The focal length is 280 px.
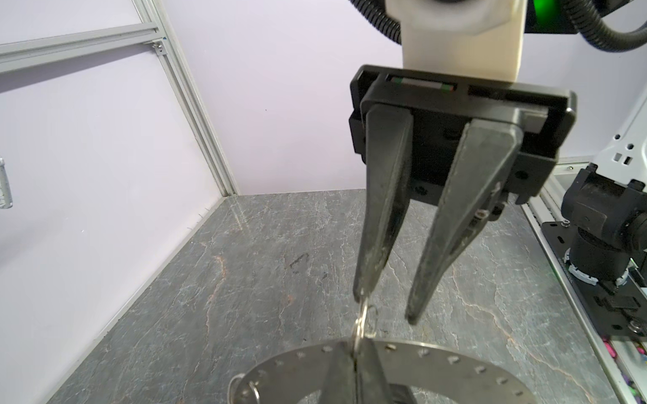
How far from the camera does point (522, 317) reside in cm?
35.5

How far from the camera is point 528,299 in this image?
14.56 inches

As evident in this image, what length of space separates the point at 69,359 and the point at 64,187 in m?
0.25

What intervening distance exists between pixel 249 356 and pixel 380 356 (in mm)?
366

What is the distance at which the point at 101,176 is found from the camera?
554mm

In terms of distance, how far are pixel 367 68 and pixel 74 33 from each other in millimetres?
573

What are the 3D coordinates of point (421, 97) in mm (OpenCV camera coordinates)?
(45, -44, 124)

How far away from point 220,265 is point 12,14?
0.46m

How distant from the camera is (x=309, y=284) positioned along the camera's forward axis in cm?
49.0

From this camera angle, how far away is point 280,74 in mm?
650

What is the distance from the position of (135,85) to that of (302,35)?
35.7 cm

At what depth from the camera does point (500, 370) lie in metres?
0.10

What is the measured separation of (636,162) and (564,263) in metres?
0.17

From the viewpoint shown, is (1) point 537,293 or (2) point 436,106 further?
(1) point 537,293

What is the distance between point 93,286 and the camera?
535 millimetres

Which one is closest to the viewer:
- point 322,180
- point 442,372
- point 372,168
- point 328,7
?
point 442,372

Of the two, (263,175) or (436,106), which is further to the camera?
(263,175)

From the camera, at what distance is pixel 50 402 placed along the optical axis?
0.43m

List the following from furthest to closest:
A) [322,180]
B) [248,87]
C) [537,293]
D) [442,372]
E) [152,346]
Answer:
[322,180]
[248,87]
[152,346]
[537,293]
[442,372]

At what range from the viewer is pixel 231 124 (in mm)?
750

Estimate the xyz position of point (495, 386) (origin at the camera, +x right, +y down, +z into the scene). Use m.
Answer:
(0.065, 0.065, 0.103)

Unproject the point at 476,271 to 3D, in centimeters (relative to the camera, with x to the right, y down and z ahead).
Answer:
(24.1, 10.1, 42.5)

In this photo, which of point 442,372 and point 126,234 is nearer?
point 442,372
